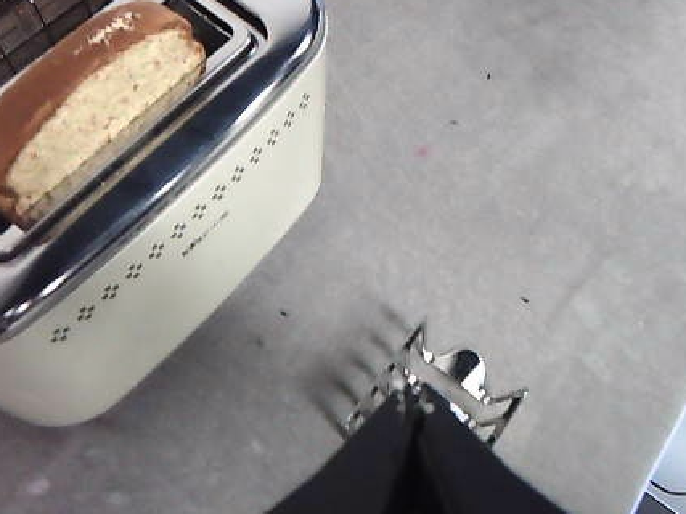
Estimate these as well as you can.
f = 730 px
Can you tell how far pixel <85, 129> is from the camera?
1. 320 mm
2. 158 mm
1.
What's the camera depth reading for pixel <8, 183>?
1. 507 mm
2. 312 mm
3. 824 mm
4. 1339 mm
2.
Measure the straight-line distance from pixel <219, 278> to pixel <8, 183>.
1. 149 mm
2. 241 mm
3. 390 mm
4. 92 mm
1.
Pixel <82, 85> or pixel <310, 233>, farther from camera?
1. pixel <310, 233>
2. pixel <82, 85>
1.
Does pixel <71, 105> lie farther from the camera than pixel <113, 444>?
1. Yes
2. No
2.
How far does pixel <219, 278> lie from the point of view of this shot?
1. 291 mm
2. 441 mm
2.
Compute the norm of the vector from pixel <310, 233> to pixel <85, 129>.
1. 118 mm
2. 215 mm
2.
Tell me the distance between pixel <82, 85> and pixel <113, 444>.
1. 234 mm
2. 414 mm
3. 732 mm
1.
